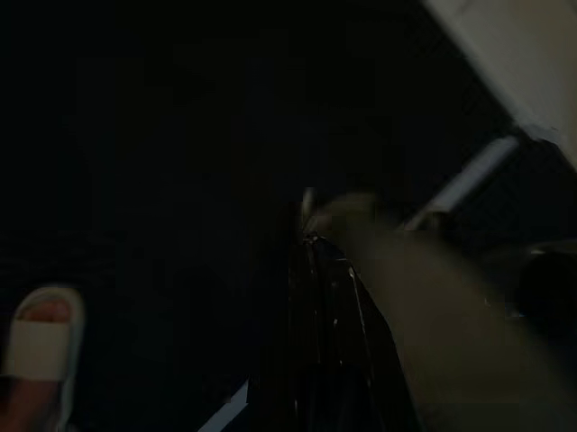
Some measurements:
Report the depth value at the white sandal near (36, 352). I need it in metres. Digits only. -> 0.484
Kindly provide the distance between the white sandal near (36, 352) and the spot at (66, 321). I need it in metres. Digits only. -> 0.050
Which is at a greater distance from the camera, the spot at (335, 301) or the spot at (71, 399)? -> spot at (71, 399)
